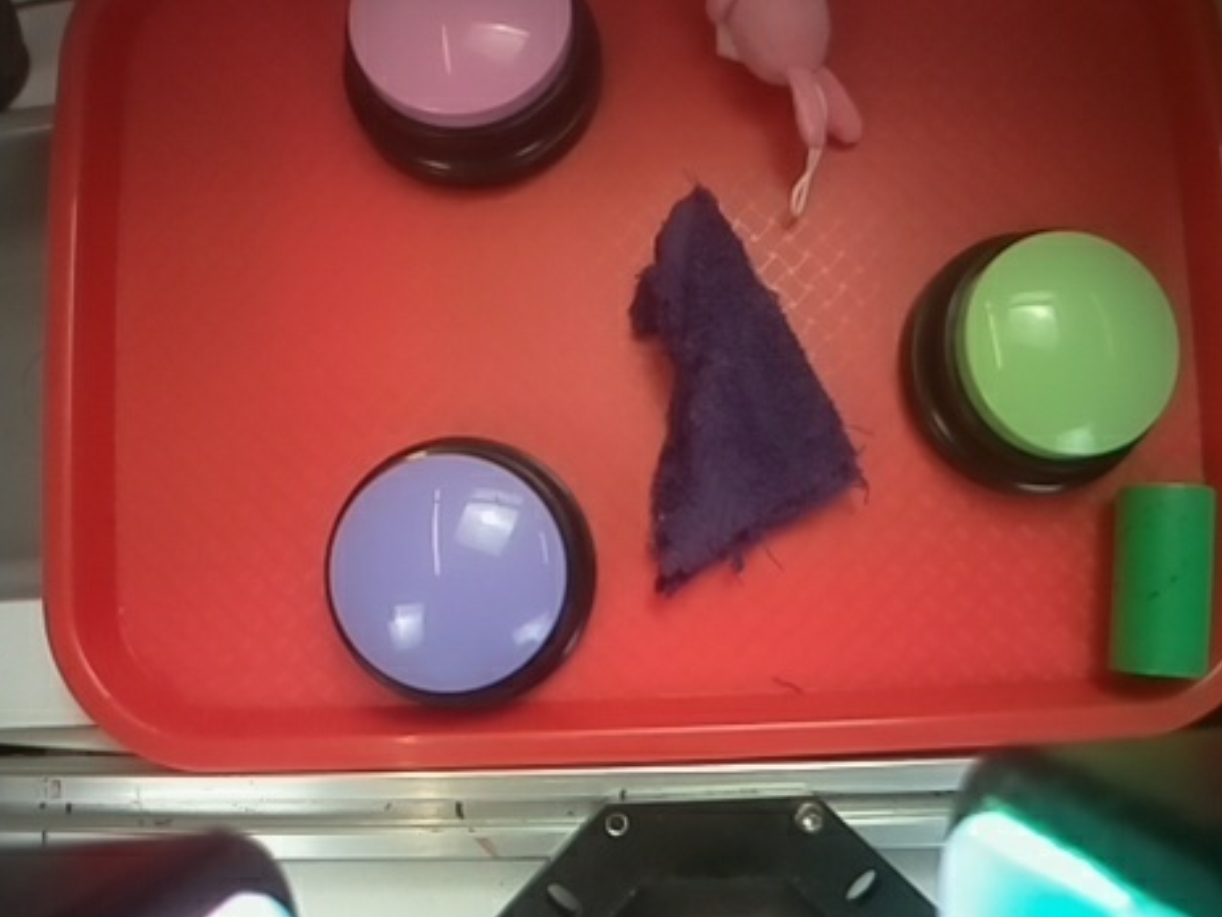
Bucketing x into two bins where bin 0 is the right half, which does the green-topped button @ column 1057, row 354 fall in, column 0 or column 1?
column 0

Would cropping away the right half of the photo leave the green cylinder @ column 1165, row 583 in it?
no

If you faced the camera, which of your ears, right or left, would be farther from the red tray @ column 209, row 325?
left

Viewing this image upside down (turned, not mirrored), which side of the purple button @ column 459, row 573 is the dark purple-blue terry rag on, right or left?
left

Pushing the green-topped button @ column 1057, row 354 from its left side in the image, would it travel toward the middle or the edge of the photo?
the edge

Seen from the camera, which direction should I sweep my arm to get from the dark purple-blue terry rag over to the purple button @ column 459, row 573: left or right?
left

